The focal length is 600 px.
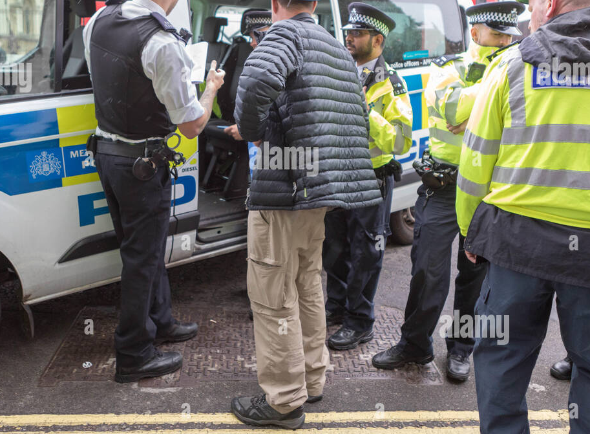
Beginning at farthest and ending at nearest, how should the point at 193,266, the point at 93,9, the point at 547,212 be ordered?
the point at 193,266, the point at 93,9, the point at 547,212

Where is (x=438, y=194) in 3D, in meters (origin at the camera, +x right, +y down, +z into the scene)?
(0.77, -0.12, 3.25)

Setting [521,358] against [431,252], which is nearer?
[521,358]

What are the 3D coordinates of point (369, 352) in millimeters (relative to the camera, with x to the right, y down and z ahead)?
(446, 811, 3664)

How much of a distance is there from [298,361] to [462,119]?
1.42 m

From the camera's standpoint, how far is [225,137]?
5.11 metres

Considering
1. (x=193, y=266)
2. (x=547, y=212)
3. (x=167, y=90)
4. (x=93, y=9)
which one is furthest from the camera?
(x=193, y=266)

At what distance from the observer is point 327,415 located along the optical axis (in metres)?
2.99

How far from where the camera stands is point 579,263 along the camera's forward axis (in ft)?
6.59

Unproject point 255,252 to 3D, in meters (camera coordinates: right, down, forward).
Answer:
(-0.18, 0.16, 2.71)

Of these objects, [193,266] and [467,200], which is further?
[193,266]

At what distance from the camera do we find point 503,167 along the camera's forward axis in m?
2.13

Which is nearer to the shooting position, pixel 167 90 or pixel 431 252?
pixel 167 90

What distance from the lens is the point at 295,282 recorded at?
2.81 metres

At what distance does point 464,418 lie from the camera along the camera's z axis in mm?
3042

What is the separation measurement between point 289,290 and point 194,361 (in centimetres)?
100

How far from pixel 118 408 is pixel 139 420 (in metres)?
0.14

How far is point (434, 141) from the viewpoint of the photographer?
328cm

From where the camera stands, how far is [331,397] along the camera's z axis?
3154mm

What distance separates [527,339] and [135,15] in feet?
7.09

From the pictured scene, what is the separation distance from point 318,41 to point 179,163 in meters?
1.01

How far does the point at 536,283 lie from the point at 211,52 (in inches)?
160

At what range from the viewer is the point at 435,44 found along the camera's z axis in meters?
5.26
